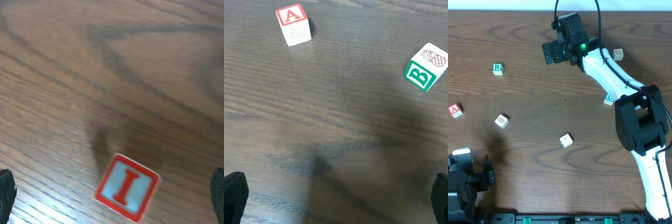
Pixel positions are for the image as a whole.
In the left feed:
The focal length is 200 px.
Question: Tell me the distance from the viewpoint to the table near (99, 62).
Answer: Roughly 169 millimeters from the viewpoint.

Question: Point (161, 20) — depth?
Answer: 172 millimeters.

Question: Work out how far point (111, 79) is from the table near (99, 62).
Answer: roughly 18 millimeters

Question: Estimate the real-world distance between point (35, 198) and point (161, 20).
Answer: It comes to 176 millimeters.

